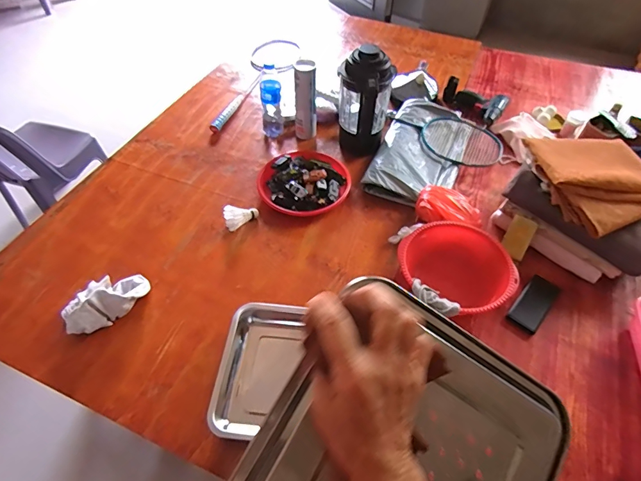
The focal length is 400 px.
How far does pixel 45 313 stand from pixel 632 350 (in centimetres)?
124.5

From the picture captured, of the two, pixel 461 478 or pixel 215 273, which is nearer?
pixel 461 478

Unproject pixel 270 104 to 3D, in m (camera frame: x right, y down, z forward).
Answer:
(-0.148, -0.398, 1.172)

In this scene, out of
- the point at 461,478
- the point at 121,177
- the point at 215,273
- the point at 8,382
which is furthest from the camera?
the point at 8,382

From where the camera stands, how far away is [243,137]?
1272mm

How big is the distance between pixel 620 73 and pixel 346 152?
1.184m

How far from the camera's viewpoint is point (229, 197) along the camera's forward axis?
3.603 ft

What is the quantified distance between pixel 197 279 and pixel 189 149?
0.498 m

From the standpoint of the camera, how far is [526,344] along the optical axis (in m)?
0.831

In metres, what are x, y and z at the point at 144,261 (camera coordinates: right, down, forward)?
(-0.422, 0.050, 0.958)

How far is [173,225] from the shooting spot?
40.74 inches

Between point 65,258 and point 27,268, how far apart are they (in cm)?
8.8

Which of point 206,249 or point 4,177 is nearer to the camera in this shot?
point 206,249

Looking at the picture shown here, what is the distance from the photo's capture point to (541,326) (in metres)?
0.845

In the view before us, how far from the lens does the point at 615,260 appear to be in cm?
87.4

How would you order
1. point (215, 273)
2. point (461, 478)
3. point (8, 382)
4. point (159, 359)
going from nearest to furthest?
1. point (461, 478)
2. point (159, 359)
3. point (215, 273)
4. point (8, 382)

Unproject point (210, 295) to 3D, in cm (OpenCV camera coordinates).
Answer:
(-24.6, 12.3, 89.3)

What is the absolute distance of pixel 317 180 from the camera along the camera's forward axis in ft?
3.563

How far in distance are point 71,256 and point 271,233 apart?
0.477 m

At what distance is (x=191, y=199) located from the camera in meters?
1.095

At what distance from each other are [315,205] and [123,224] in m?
0.497

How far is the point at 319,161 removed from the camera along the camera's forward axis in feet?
3.748

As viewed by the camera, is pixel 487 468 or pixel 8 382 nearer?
pixel 487 468
